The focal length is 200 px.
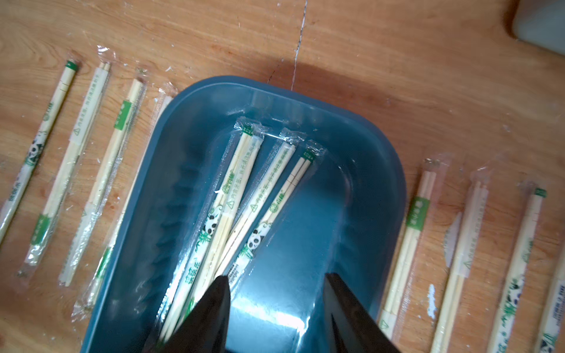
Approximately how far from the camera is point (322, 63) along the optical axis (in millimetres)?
194

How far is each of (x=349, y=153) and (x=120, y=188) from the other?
222 mm

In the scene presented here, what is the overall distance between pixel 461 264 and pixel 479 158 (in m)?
0.09

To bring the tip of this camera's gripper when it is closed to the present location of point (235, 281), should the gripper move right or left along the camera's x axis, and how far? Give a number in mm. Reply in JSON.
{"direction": "left", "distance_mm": 38}

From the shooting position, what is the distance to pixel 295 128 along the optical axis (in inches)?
6.69

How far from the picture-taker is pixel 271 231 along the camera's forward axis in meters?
0.18

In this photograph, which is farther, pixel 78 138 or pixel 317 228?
pixel 78 138

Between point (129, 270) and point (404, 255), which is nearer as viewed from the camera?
point (129, 270)

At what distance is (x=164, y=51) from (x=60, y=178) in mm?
162

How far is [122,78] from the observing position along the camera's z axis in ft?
0.67

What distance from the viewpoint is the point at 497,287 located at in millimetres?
176

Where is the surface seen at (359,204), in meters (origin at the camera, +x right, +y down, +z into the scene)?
(0.069, 0.025, 0.165)

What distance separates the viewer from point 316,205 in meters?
0.18

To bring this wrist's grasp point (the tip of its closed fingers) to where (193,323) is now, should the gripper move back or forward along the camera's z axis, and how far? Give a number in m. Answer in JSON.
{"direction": "back", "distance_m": 0.029}

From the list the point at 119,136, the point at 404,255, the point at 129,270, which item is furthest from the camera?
the point at 119,136

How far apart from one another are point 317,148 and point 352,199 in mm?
53

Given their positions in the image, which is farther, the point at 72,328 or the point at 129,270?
the point at 72,328

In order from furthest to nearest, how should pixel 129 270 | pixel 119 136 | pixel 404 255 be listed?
pixel 119 136
pixel 404 255
pixel 129 270

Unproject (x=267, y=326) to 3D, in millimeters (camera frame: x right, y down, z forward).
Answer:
(-8, 133, 182)

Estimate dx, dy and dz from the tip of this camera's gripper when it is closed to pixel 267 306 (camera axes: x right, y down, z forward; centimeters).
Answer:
(-0.9, 6.5, 8.7)

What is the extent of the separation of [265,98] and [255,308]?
172 millimetres

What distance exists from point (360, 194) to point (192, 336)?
5.64 inches

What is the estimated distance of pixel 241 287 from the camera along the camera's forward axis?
0.18 m

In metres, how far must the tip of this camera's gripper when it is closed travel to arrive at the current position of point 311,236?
0.09

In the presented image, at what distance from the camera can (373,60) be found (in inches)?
7.54

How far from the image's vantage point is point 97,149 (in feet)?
0.66

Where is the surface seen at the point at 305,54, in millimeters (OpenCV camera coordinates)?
(29, -108, 195)
